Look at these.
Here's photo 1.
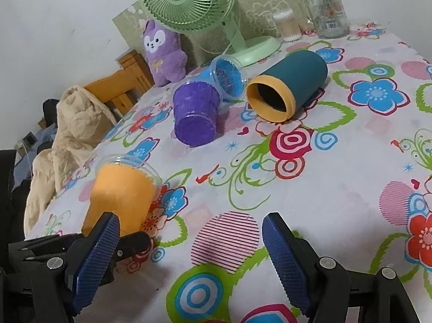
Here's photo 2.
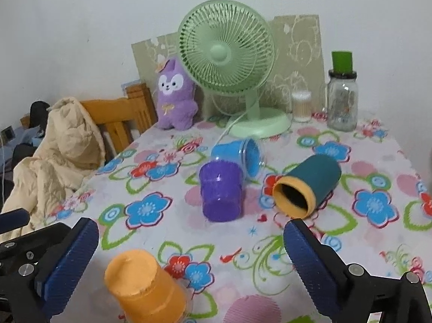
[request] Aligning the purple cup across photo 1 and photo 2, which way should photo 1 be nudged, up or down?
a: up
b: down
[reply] b
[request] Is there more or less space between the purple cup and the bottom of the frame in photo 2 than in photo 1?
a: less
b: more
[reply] a
